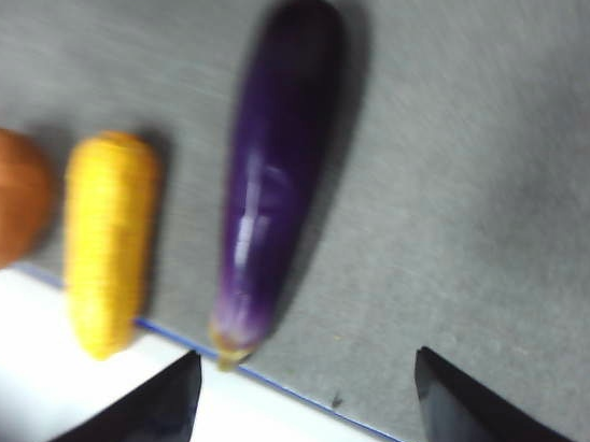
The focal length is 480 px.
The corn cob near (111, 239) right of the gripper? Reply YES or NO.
NO
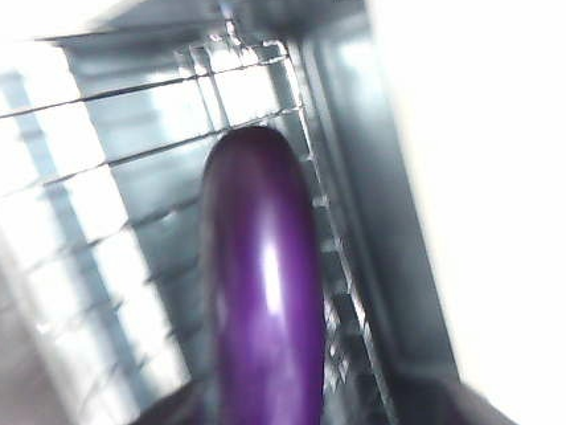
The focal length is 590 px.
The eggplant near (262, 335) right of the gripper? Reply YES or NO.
NO
